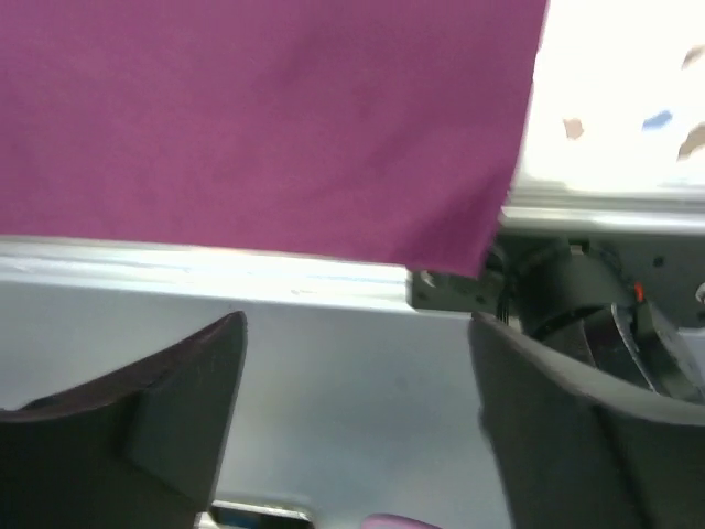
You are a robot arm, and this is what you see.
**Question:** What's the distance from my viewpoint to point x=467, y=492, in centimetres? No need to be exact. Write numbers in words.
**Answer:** forty-six centimetres

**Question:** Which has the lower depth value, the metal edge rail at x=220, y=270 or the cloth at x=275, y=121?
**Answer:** the cloth

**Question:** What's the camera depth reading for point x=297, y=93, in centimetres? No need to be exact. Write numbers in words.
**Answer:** twenty-five centimetres

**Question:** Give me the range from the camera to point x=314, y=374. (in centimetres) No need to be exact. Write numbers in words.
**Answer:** thirty-nine centimetres

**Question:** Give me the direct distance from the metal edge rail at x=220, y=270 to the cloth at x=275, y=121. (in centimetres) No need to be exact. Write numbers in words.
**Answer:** thirteen centimetres

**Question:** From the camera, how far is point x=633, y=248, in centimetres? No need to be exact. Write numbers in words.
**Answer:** twenty-six centimetres

